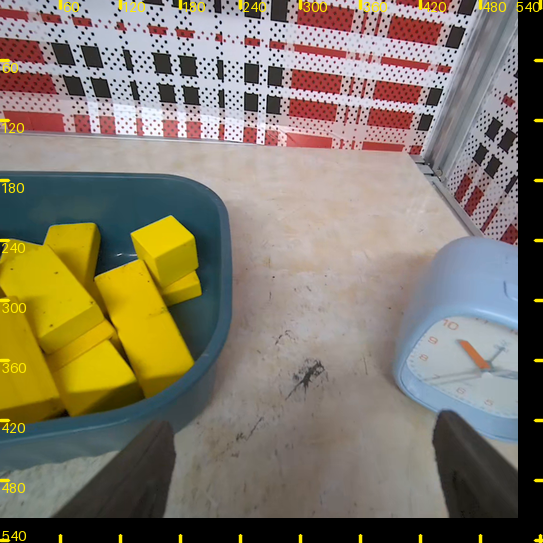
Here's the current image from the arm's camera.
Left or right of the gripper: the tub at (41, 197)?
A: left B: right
A
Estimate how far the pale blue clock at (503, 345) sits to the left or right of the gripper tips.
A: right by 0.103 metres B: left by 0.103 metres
A
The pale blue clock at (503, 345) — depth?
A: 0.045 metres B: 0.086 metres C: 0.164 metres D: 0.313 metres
C
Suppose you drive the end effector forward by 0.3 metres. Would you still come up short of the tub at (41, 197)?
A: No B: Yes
A
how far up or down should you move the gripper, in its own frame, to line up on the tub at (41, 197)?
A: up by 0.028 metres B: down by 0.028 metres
A
